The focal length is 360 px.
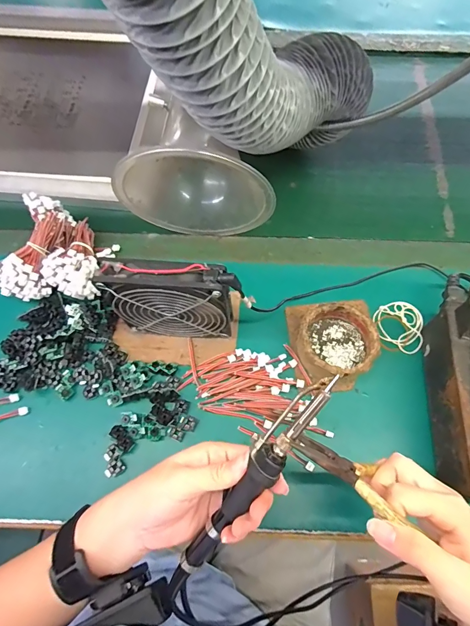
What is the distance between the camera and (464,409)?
1.035 ft

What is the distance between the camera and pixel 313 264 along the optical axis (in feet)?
1.550

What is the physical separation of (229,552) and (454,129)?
2.406 ft

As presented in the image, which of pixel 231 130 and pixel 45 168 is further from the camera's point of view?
pixel 45 168

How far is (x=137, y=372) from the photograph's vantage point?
1.325 feet

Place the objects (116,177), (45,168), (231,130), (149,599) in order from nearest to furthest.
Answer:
(149,599)
(231,130)
(116,177)
(45,168)

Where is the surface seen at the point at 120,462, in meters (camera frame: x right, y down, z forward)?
(-0.117, 0.154, 0.375)

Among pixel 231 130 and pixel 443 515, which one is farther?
pixel 231 130

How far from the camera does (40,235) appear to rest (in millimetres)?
437

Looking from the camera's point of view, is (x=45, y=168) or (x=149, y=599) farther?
(x=45, y=168)

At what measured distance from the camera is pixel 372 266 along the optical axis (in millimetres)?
461

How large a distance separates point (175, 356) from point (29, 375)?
6.30 inches

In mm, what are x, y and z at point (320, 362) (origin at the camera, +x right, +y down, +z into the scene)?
(90, 52, 368)

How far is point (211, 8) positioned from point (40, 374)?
374mm

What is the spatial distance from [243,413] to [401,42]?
718mm

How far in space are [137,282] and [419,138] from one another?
49.4 cm

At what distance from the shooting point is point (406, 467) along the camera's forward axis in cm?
26.0

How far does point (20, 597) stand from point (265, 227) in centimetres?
44.8

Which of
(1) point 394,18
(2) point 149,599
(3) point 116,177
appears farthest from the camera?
(1) point 394,18

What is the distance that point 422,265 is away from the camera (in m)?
0.455

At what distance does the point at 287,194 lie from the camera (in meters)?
0.523

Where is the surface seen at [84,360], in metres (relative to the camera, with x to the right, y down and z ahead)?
(-0.169, 0.055, 0.421)

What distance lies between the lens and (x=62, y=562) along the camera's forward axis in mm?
271
